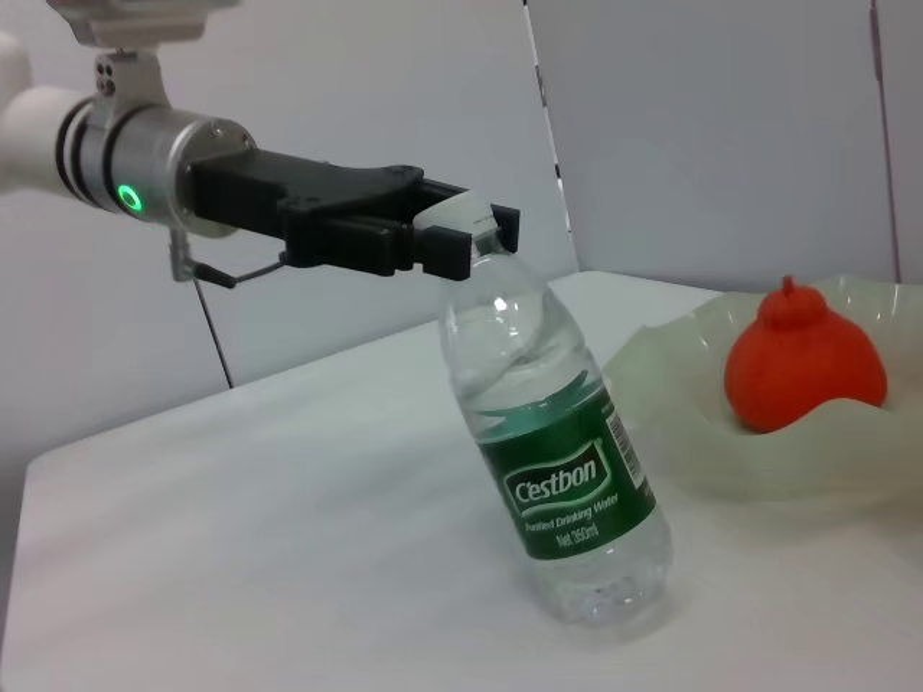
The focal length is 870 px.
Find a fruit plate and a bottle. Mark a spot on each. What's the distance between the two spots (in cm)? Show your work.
Fruit plate: at (851, 446), depth ≈ 40.4 cm
Bottle: at (540, 414), depth ≈ 35.4 cm
Gap in the image plane ≈ 14.8 cm
Depth gap = 40.4 − 35.4 = 5.0 cm
Straight-line distance = √(gap in the image plane² + depth gap²) = √(14.8² + 5.0²) = 15.6 cm
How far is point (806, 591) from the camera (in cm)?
36.1
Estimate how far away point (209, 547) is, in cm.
53.4
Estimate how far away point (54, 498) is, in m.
0.679
